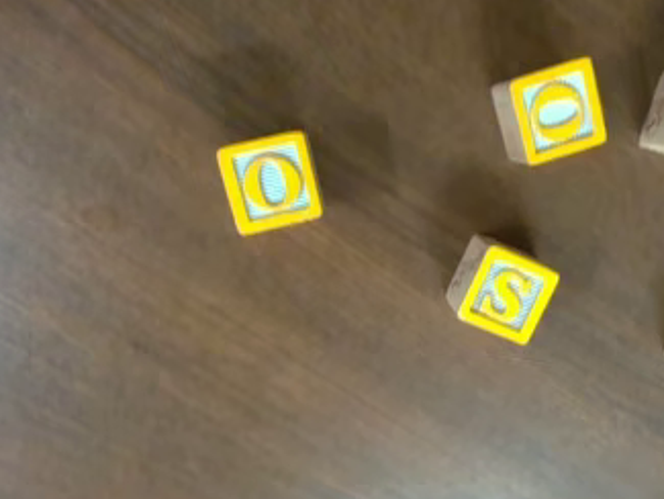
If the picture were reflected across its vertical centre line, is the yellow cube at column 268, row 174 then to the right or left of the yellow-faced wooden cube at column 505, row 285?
right
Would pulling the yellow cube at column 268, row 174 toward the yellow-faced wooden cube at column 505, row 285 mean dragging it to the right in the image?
yes
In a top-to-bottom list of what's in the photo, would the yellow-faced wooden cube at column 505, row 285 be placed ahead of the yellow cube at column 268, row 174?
no
